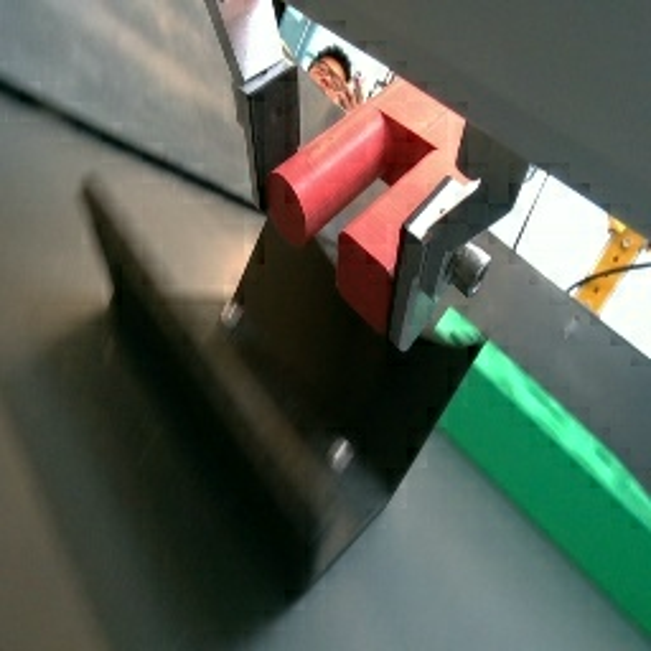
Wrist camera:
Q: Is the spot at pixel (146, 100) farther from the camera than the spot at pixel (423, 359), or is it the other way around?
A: the spot at pixel (146, 100)
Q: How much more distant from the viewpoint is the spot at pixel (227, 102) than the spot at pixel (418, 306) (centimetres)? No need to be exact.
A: 31 cm
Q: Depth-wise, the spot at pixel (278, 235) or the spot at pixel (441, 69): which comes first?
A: the spot at pixel (441, 69)
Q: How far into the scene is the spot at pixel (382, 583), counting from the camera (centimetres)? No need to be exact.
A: 15 cm
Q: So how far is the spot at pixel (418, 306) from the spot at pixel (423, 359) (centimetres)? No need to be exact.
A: 5 cm
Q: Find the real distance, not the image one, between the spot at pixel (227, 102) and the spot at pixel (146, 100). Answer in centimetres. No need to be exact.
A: 11 cm
